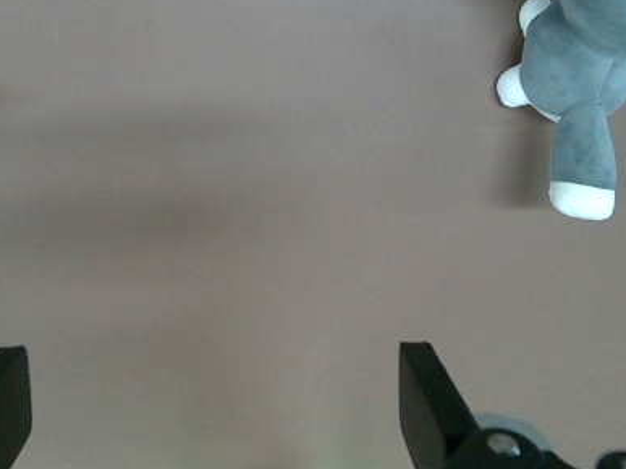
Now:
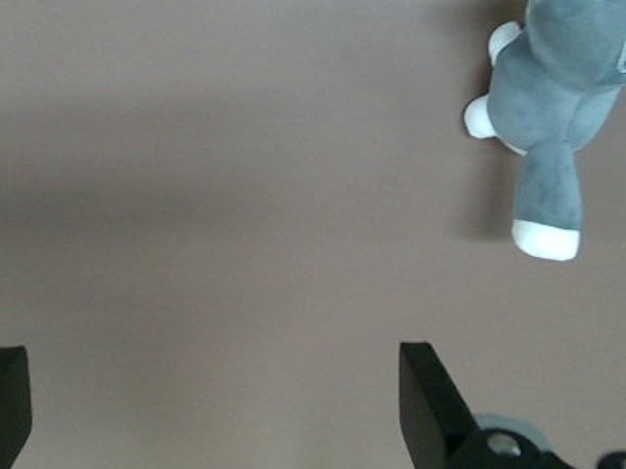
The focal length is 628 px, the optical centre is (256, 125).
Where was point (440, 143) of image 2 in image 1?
[474, 113]
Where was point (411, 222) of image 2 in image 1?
[446, 191]
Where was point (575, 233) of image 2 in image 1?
[611, 193]
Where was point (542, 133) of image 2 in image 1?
[576, 97]
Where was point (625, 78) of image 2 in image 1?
out of view
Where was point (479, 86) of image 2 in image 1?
[511, 57]
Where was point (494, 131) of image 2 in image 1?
[527, 99]
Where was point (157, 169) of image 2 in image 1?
[199, 144]
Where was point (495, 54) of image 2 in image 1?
[526, 24]
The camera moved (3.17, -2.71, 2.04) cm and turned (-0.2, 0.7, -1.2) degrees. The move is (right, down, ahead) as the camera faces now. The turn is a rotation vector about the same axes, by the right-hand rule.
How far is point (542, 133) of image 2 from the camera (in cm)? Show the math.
In image 1: (576, 97)
Lens distortion: small
Corrected for the turn = (576, 97) rotated by (0.2, -0.7, 1.2) degrees = (567, 102)
Shift in y = 102 - 133 = -31 px
Pixels from centre = 102 - 125 = -23 px
Depth = (focal length · move down - pixels from centre · move ahead) / shift = (628 · (-2.71) - (-23) · 2.04) / (-31) = (-1701.88 - (-46.92)) / (-31) = -1654.96 / (-31) = 53.4 cm
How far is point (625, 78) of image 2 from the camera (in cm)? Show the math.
In image 1: out of view, so can't triangulate
Depth ≈ 46.9 cm
